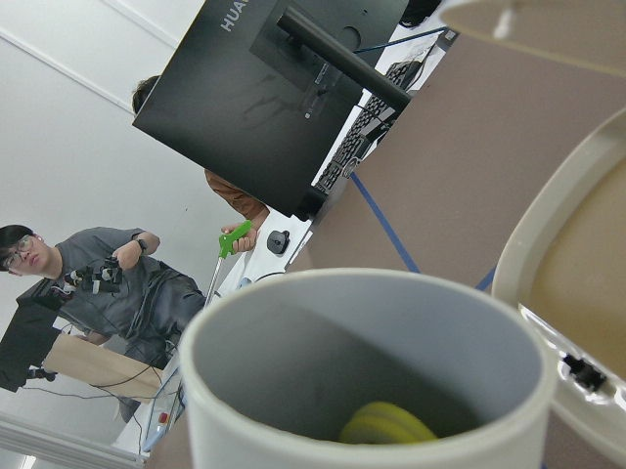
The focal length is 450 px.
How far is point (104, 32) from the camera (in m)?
2.292
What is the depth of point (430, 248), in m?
0.490
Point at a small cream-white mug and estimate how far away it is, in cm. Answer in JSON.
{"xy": [323, 362], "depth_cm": 15.0}
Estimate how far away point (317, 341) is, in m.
0.148
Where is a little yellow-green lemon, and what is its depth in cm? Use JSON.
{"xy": [389, 424], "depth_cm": 13.0}
